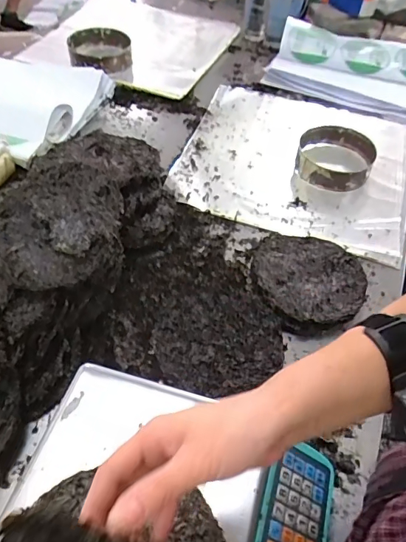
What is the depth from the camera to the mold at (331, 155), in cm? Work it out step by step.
Edge pixels: (295, 158), (376, 158)
Actual size parallel to the image plane ≈ 18.5 cm
Apparent size = 376 - 295 = 81 px
Focal length ≈ 450 px
Depth = focal length · actual size / apparent size = 450 · 18.5 / 81 = 102.8 cm
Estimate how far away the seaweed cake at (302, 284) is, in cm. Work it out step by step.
Edge pixels: (256, 279), (367, 279)
Actual size parallel to the image plane ≈ 20.0 cm
Apparent size = 367 - 256 = 111 px
Depth = focal length · actual size / apparent size = 450 · 20.0 / 111 = 81.1 cm
